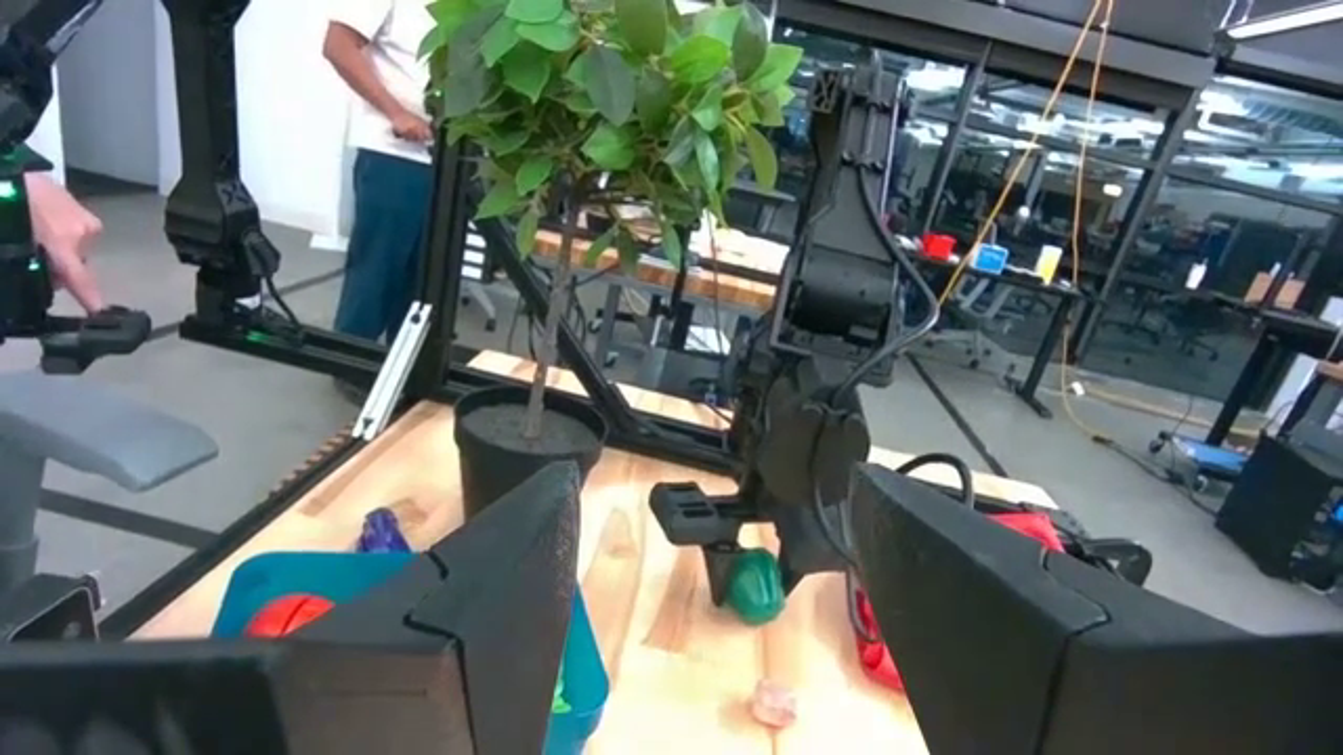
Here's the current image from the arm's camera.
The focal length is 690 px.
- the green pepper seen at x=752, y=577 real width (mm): 38
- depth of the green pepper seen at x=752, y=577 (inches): 19.7
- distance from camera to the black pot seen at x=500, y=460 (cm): 48.6
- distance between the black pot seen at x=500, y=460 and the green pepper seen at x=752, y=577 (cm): 20.1
